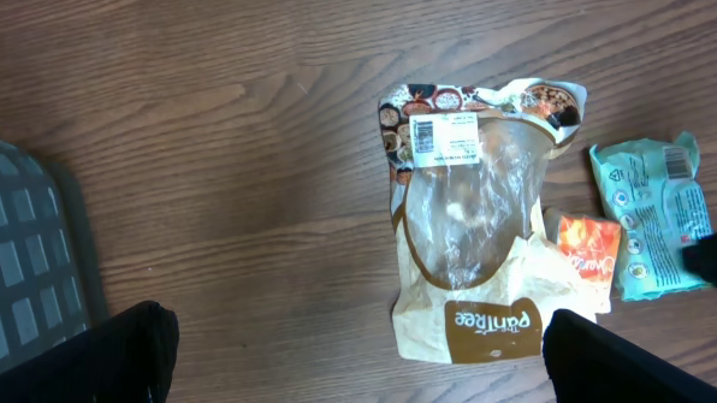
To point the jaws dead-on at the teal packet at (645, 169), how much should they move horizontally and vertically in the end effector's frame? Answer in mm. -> Right 222mm, then down 45mm.
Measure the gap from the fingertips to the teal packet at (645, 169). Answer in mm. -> 303mm.
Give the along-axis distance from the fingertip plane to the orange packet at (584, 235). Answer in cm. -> 17.7cm.
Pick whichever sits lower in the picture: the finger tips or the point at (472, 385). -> The point at (472, 385).
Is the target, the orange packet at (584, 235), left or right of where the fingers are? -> Right.
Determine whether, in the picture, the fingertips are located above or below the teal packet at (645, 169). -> Below.
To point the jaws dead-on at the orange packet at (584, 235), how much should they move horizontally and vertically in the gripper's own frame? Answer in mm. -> Right 172mm, then down 89mm.
